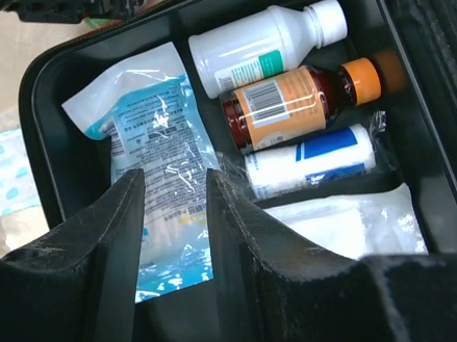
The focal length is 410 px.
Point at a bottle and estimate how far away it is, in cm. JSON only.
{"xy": [264, 45], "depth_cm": 25.5}
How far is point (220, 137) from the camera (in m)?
0.304
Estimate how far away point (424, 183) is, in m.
0.241
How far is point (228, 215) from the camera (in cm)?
9.7
